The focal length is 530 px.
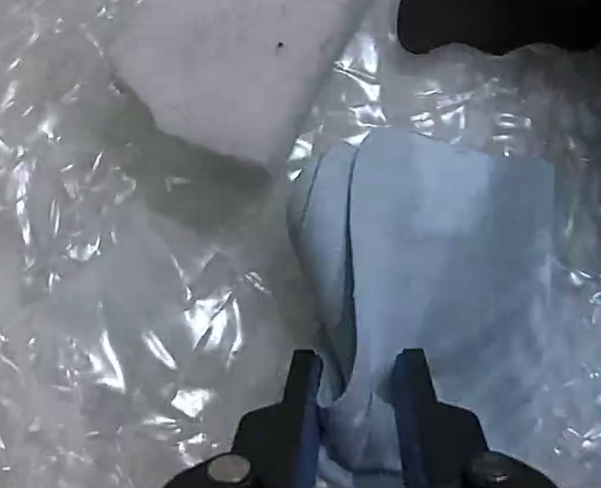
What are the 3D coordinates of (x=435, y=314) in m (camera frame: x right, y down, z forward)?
(0.029, 0.016, 0.113)

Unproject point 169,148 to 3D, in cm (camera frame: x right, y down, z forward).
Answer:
(-3.4, -2.4, 13.2)

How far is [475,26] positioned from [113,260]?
0.371ft

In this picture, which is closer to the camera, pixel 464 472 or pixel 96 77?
pixel 464 472

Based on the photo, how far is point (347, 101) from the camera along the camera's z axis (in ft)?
0.429

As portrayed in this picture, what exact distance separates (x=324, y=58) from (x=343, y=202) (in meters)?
0.038

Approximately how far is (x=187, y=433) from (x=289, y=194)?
0.061 meters

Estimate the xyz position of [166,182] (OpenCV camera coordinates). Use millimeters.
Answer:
(-34, -15, 130)

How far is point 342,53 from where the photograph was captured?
0.133 meters

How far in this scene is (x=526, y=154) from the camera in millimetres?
124

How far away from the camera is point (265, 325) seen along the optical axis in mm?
121

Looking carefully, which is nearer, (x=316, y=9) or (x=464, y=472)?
(x=464, y=472)

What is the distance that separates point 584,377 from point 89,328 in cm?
12.1

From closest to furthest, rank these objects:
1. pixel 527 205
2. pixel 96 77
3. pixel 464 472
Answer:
pixel 464 472 < pixel 527 205 < pixel 96 77

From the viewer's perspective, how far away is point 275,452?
8.4 centimetres

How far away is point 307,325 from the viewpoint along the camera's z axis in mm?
120

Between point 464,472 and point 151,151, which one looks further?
point 151,151

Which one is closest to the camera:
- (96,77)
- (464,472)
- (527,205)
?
(464,472)

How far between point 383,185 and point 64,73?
99 millimetres

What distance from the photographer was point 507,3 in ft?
0.409

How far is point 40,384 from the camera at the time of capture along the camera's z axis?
4.76 inches

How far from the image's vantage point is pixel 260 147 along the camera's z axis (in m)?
0.123

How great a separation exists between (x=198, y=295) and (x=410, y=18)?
9.0cm
